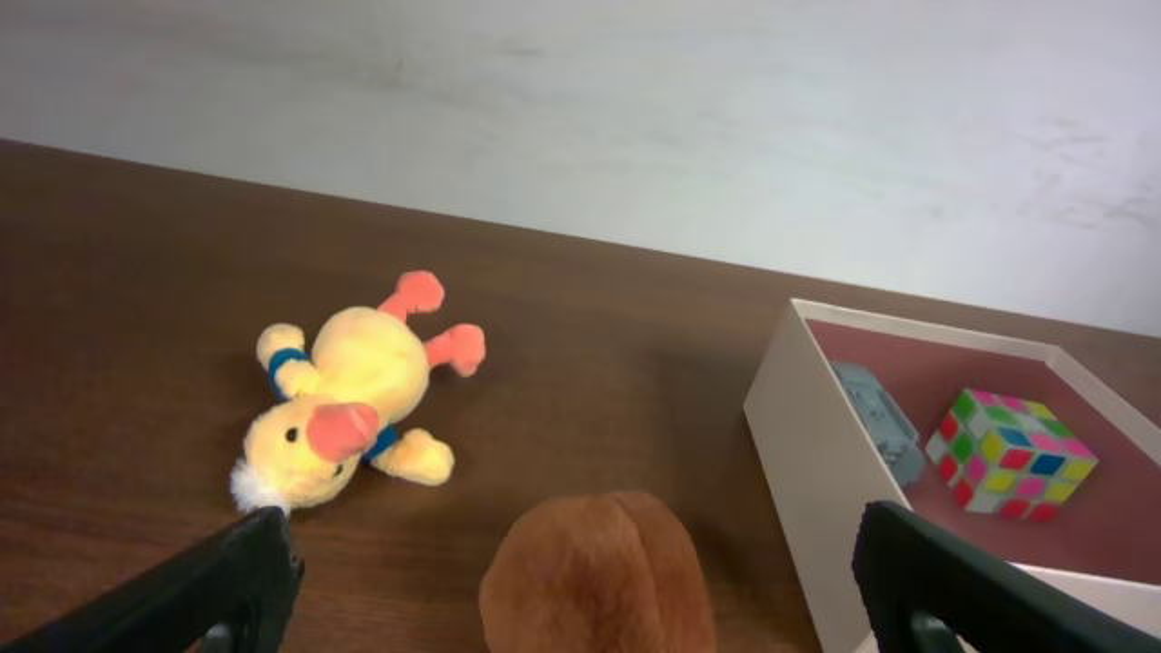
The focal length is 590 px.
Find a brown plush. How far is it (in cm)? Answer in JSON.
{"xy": [594, 583], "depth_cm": 18.8}
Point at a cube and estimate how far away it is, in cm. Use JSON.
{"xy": [1013, 463], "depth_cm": 34.5}
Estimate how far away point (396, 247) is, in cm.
52.6
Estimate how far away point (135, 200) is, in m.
0.50
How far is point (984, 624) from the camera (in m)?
0.07
